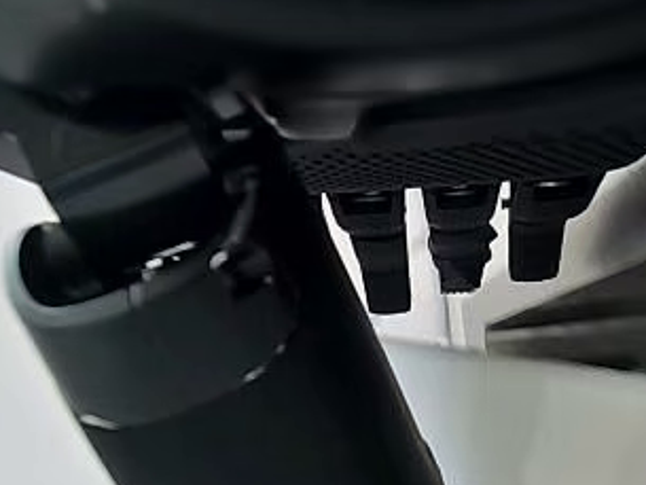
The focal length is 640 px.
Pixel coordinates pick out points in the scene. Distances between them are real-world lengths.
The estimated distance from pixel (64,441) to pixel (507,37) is 55.8 cm.
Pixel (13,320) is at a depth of 54.4 cm.
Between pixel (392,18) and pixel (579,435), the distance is 8.7 cm.
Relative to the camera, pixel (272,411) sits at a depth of 6.7 cm.
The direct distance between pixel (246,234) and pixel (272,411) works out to 1.9 cm.
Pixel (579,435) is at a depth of 11.0 cm.
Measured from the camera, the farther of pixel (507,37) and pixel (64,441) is pixel (64,441).
